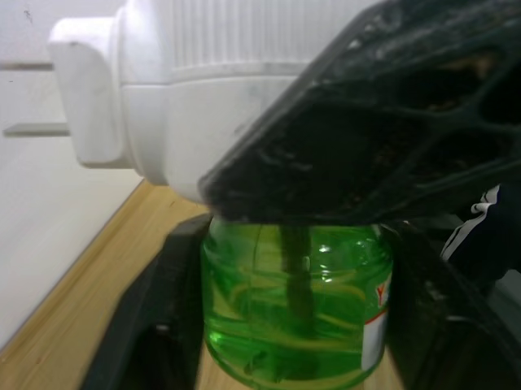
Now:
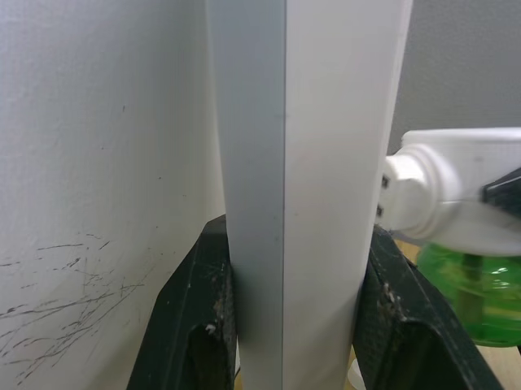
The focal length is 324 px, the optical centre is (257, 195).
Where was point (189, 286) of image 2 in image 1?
on the gripper
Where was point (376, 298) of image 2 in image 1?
on the gripper
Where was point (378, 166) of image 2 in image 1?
moved
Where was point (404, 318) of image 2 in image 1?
on the gripper
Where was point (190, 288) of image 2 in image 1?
on the gripper
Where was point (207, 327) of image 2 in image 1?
moved
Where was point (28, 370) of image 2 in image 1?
out of view
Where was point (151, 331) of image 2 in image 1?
on the gripper
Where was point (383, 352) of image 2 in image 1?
on the gripper
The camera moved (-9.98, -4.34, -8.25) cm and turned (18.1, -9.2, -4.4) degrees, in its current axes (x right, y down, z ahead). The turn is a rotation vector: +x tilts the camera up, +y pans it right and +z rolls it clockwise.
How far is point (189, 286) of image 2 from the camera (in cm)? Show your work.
Match in image 1: it moves with the camera, so can't triangulate
Depth ≈ 6.4 cm
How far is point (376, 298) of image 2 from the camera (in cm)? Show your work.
Match in image 1: it moves with the camera, so can't triangulate
Depth ≈ 6.4 cm
